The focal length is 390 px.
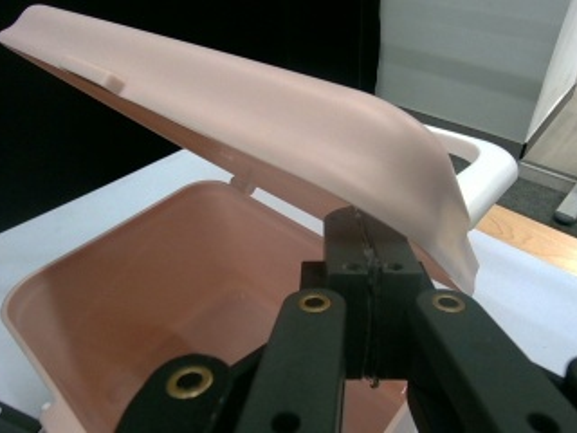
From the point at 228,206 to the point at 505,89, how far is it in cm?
157.0

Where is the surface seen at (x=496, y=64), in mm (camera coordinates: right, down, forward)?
(818, -598, 1461)

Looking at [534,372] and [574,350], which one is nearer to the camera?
[534,372]

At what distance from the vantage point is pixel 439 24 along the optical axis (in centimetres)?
153.3

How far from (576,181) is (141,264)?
1.670 metres

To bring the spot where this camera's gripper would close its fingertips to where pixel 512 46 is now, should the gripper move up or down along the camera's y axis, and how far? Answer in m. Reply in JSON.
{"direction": "up", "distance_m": 0.646}

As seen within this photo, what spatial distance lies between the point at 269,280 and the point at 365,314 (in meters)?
0.270

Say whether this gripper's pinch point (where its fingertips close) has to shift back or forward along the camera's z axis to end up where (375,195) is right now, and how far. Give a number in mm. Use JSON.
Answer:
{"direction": "back", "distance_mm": 35}

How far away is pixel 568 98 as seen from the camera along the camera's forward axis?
191.9 cm

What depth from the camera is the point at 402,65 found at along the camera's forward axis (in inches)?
68.76

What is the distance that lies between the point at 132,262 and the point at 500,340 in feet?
0.926

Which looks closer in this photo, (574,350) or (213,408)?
(213,408)

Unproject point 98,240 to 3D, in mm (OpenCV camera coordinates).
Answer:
(-125, 16, 272)

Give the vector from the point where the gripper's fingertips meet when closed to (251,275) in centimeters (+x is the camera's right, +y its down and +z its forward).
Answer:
(-5.2, 4.7, 25.3)

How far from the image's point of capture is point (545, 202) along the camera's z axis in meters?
1.364

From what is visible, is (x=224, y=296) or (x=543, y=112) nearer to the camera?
(x=224, y=296)

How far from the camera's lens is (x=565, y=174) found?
1.467 meters

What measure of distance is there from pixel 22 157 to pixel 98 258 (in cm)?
72.1

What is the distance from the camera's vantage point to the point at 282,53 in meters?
1.323

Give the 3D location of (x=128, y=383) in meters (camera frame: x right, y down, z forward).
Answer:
(-0.127, 0.134, 0.325)

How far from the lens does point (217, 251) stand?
0.355 meters

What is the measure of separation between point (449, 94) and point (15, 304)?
1.767m

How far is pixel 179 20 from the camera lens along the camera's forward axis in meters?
1.029

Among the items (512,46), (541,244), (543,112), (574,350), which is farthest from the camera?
(543,112)

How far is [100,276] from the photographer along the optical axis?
283 mm

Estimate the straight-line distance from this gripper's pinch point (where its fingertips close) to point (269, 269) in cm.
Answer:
22.6

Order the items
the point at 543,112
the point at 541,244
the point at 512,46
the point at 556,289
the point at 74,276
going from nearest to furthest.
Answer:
the point at 74,276
the point at 556,289
the point at 541,244
the point at 512,46
the point at 543,112
